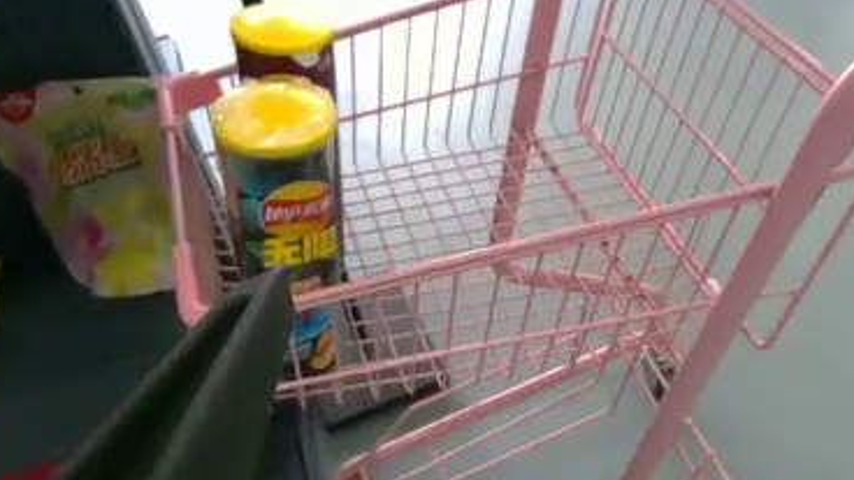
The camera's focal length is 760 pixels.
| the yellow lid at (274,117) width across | 6.6 cm |
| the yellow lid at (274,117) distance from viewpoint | 42.4 cm |
